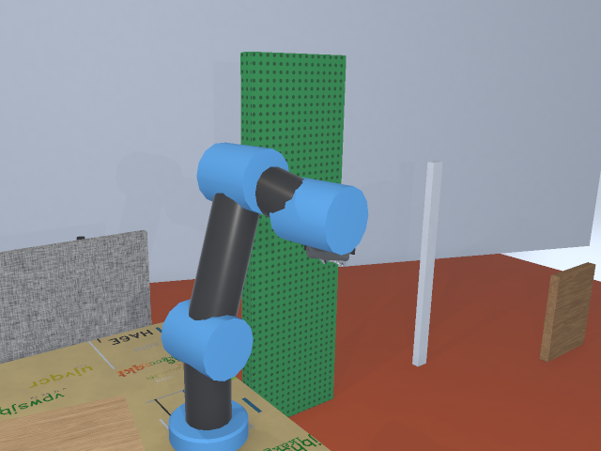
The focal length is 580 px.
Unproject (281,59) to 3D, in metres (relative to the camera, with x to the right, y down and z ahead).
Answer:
(-0.074, -0.632, 2.200)

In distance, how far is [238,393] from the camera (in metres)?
1.06

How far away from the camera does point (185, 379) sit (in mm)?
886

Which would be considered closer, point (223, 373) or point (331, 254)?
point (223, 373)

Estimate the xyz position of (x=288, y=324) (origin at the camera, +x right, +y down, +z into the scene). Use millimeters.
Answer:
(-52, 430, 2511)

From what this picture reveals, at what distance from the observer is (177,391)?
1.06m

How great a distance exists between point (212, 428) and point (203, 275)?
9.52 inches

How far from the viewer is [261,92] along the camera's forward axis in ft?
7.14

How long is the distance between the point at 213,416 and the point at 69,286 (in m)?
0.59

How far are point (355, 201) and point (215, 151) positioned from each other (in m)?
0.23

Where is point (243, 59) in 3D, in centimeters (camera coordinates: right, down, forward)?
(-21.4, -62.1, 215.8)

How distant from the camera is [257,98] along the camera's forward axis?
7.120 feet

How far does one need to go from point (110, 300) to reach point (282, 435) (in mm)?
629

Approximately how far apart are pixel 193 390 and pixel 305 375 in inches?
72.01

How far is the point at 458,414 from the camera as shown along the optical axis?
269.9cm

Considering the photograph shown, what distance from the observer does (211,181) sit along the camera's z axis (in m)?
0.86

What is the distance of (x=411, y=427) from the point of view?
258.6 centimetres

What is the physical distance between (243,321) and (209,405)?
0.14 meters

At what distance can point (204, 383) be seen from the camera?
34.17 inches
